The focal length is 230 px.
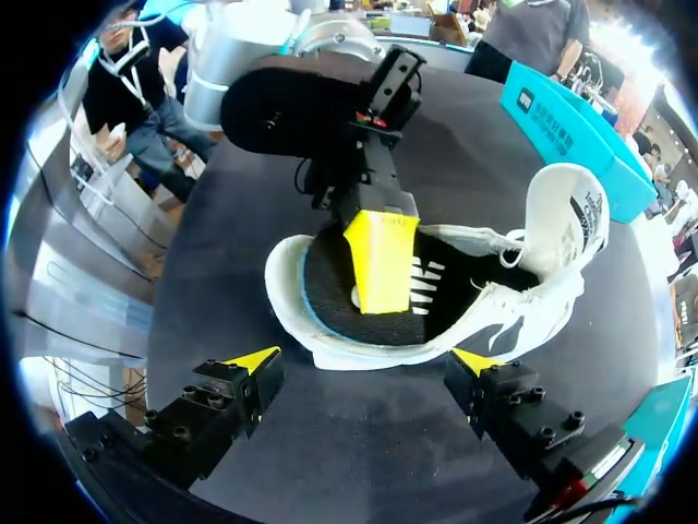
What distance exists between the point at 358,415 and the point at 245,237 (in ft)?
0.75

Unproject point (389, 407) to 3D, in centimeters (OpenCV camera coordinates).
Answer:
(2.3, 12.4, 17.7)

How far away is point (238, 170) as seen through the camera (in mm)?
299

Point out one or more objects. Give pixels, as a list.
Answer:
- blue-edged insole (334, 289)
- white sneaker (545, 277)

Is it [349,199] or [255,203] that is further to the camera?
[255,203]

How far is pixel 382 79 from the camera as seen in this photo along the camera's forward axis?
0.08 m

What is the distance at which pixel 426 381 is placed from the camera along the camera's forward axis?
186mm

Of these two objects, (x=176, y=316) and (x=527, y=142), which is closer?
(x=176, y=316)

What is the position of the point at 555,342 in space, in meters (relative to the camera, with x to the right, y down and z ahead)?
(0.225, 0.087, 0.189)

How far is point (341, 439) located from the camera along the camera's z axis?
0.17 meters

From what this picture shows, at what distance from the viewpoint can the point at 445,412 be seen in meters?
0.17

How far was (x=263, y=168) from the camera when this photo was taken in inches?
11.70

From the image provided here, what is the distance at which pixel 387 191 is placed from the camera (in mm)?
90

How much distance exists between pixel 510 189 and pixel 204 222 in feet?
1.47

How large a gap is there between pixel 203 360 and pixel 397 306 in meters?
0.23

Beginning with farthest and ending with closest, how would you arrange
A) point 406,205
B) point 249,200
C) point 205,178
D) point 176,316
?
point 205,178, point 249,200, point 176,316, point 406,205

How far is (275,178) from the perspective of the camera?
0.941 ft

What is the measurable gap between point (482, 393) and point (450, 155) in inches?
13.05
